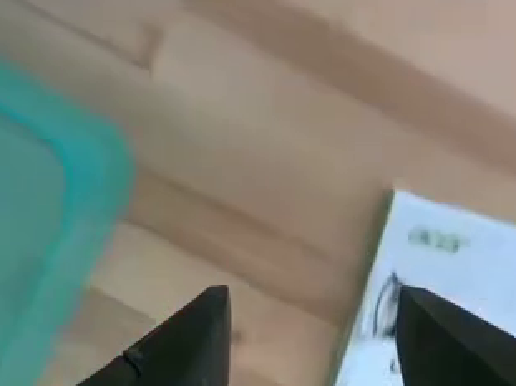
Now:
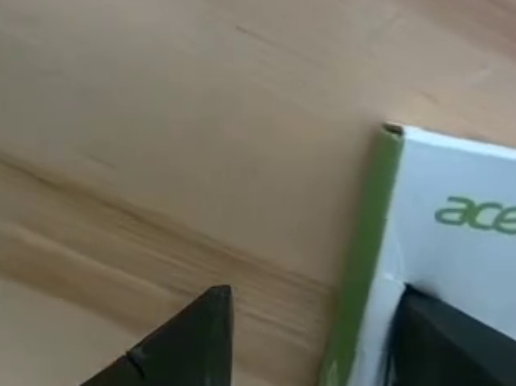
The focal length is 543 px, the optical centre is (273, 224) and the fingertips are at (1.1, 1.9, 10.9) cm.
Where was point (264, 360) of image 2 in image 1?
[314, 304]
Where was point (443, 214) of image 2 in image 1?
[412, 236]
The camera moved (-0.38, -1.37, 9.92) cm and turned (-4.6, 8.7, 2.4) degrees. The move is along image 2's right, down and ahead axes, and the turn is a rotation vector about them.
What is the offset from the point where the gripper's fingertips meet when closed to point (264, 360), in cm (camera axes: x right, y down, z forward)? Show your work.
Match in image 1: (314, 304)
Lens distortion: small
Without the rotation = (314, 304) rotated by (4.6, -8.7, -2.4) degrees = (234, 260)
Shift in y = 260 - 360 = -100 px
Pixels from centre = 260 - 224 = 36 px
Depth = (focal length × move down - pixels from centre × move ahead) / shift = (543 × (-1.37) - 36 × 9.92) / (-100) = (-743.91 - 357.12) / (-100) = -1101.03 / (-100) = 11.0 cm
Right of the camera = (x - centre x) × depth / focal length = (264 - 273) × 11.0 / 543 = -0.2 cm
Down from the camera = (y - centre y) × depth / focal length = (360 - 224) × 11.0 / 543 = 2.8 cm
Offset = (right, down, depth) - fingertips = (-0.2, 2.8, 11.0) - (1.1, 1.9, 10.9) = (-1.3, 0.9, 0.1) cm
Between the fingers? yes
